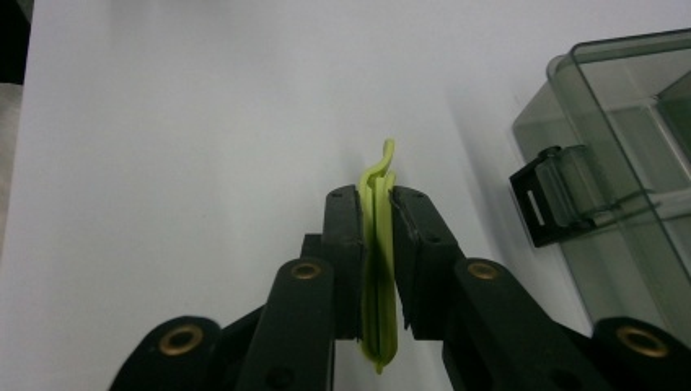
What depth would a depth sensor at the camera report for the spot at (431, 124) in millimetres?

142 mm

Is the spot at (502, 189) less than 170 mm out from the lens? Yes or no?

yes

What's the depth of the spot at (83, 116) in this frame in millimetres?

141 mm

